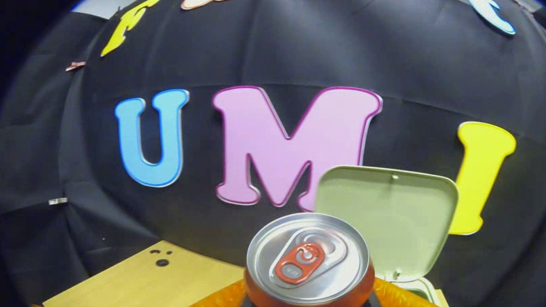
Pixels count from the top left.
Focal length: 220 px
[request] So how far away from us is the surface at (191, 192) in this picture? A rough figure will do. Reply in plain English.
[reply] The surface at (191, 192) is at a depth of 558mm.
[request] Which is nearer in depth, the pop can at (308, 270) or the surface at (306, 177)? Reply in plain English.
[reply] Of the pop can at (308, 270) and the surface at (306, 177), the lower depth value goes to the pop can at (308, 270).
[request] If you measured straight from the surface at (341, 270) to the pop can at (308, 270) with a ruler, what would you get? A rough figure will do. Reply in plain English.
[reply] The Euclidean distance from the surface at (341, 270) to the pop can at (308, 270) measures 13mm.
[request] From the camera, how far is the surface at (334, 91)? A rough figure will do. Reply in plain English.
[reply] The scene depth at the surface at (334, 91) is 387mm.
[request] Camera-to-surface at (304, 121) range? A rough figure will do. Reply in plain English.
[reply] From the lens, the surface at (304, 121) is about 416mm away.
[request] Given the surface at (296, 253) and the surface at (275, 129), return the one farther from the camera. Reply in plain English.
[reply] In this photo, of the surface at (296, 253) and the surface at (275, 129), the more distant one is the surface at (275, 129).
